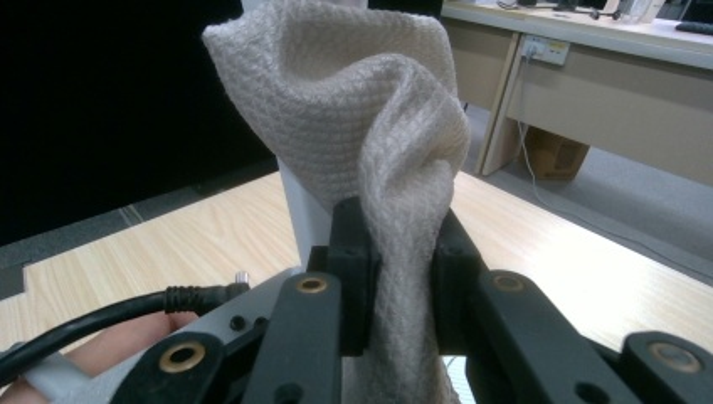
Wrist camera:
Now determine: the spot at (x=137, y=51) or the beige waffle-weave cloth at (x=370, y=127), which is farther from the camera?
The spot at (x=137, y=51).
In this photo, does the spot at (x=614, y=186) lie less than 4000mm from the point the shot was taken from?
Yes.
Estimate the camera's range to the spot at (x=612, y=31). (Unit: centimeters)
125.5cm.
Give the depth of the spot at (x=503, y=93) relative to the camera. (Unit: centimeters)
159.9cm.
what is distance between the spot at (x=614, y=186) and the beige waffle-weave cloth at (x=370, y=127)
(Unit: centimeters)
219.1cm.
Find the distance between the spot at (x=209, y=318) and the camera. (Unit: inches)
4.2in.
